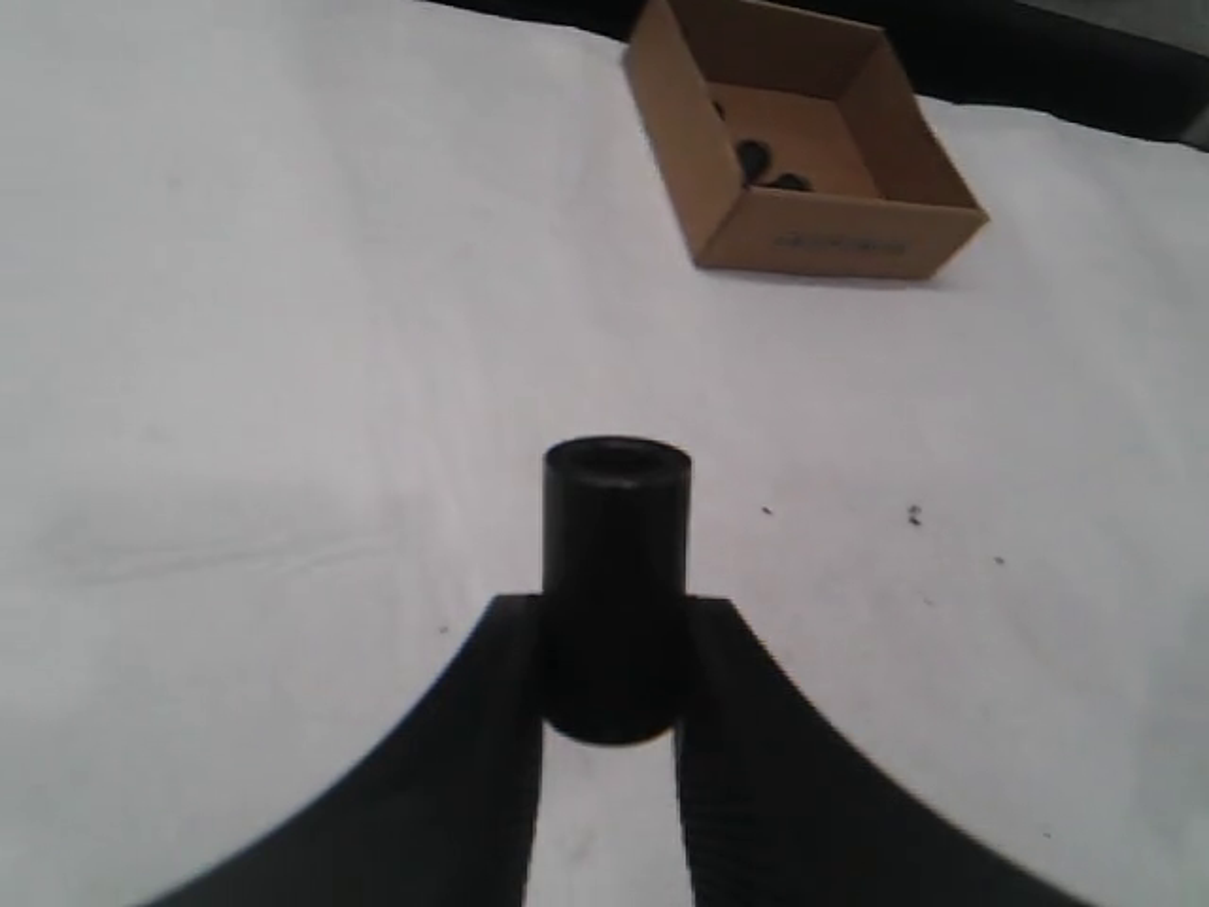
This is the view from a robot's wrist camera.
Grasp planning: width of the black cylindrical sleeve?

Best guess: 0.7 inches.

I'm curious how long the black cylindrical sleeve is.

I'd guess 1.5 inches.

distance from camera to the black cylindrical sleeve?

I'd say 4.3 inches.

